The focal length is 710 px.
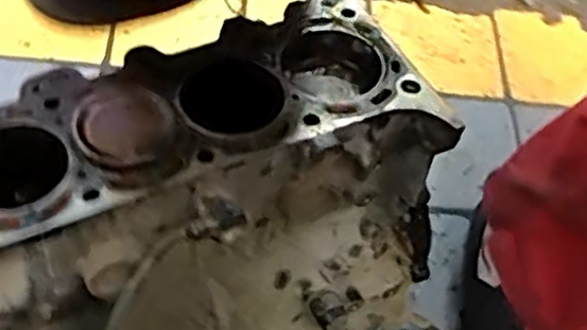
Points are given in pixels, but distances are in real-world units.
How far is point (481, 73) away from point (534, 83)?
0.061m

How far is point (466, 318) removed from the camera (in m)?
0.678

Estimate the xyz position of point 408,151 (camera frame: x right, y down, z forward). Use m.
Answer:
(0.079, -0.009, 0.523)

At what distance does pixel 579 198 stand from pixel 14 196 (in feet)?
1.369

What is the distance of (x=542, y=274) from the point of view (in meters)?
0.577

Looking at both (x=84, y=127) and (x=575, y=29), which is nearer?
(x=84, y=127)

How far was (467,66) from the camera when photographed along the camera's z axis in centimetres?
89.3

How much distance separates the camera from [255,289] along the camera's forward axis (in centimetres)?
53.9

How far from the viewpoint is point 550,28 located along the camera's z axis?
949mm

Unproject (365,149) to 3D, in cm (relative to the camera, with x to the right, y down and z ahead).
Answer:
(4.7, -1.0, 48.9)

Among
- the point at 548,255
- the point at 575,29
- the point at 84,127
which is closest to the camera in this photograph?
the point at 84,127

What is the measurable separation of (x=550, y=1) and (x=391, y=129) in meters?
0.621

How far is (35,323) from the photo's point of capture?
18.21 inches

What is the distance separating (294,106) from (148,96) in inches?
3.84

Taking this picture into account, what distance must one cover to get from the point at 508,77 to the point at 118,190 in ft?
1.974

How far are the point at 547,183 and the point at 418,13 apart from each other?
1.234 feet

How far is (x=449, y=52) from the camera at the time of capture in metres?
0.904

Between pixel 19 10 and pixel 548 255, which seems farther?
pixel 19 10

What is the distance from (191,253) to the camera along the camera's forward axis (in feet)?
1.694

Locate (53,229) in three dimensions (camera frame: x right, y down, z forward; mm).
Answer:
(-142, 38, 403)

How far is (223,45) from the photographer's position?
52.2cm

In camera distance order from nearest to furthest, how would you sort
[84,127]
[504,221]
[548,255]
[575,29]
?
[84,127] → [548,255] → [504,221] → [575,29]

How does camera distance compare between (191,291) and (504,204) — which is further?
(504,204)
